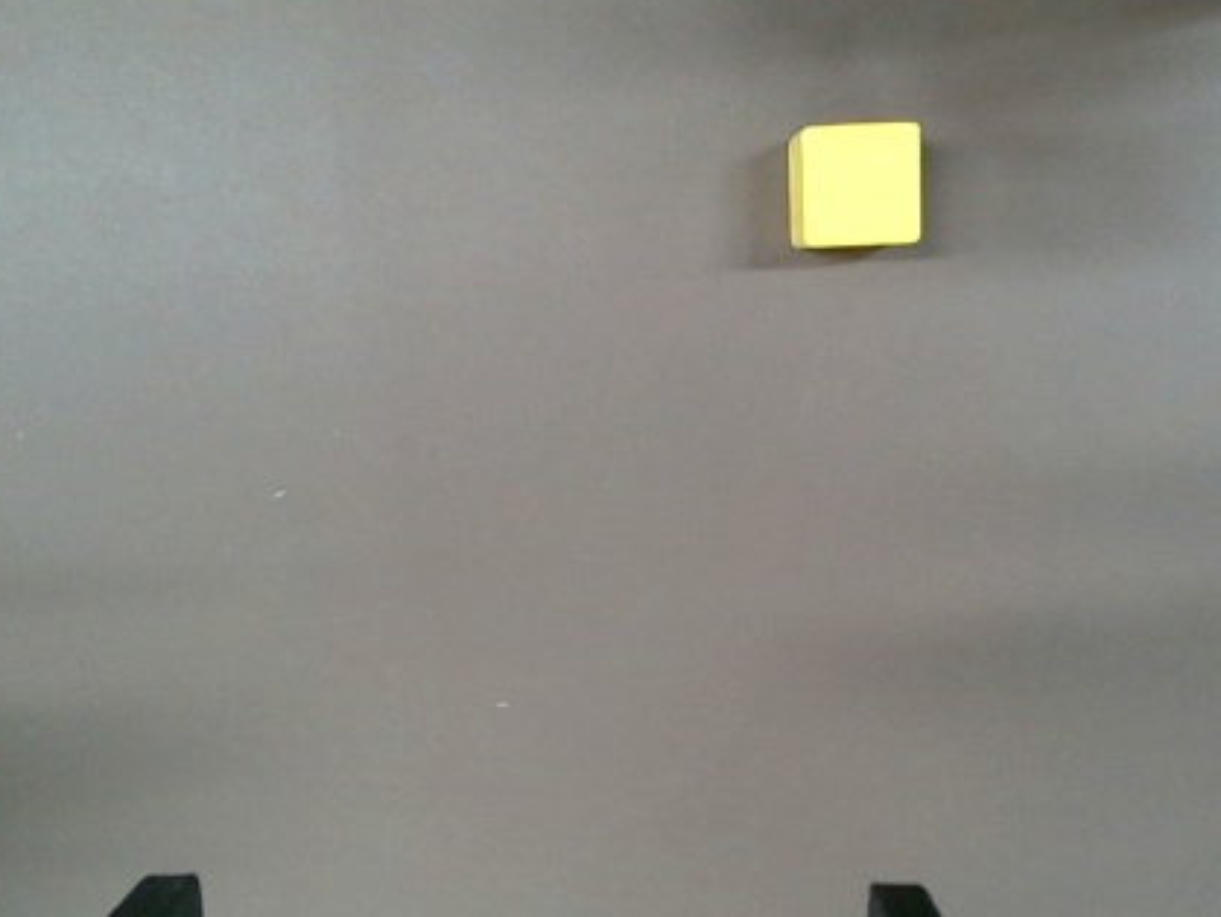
how wide the yellow block is?
Answer:
roughly 54 mm
Report the depth value at the yellow block.
Answer:
roughly 468 mm
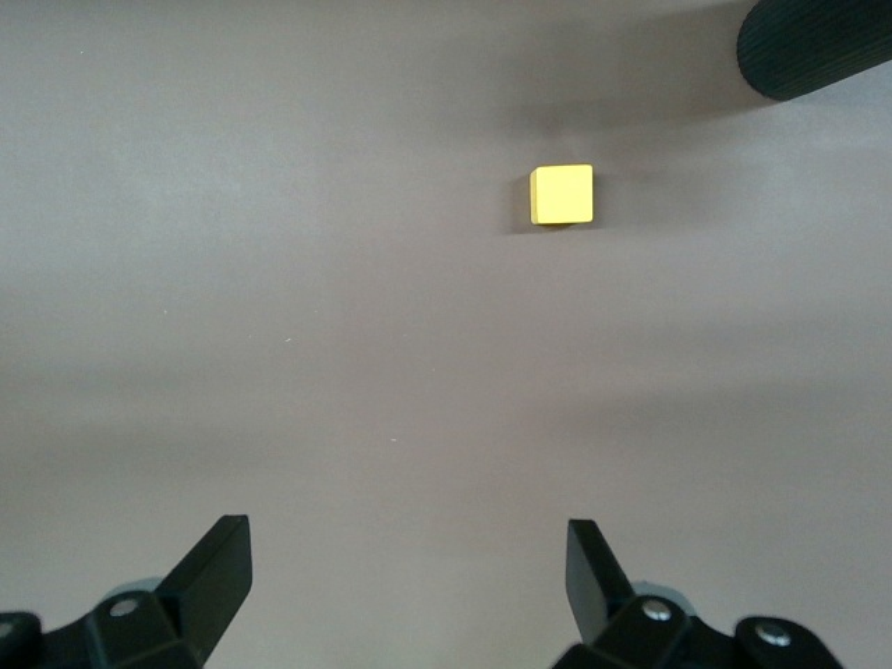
Report the depth value at the yellow block.
Answer:
roughly 472 mm
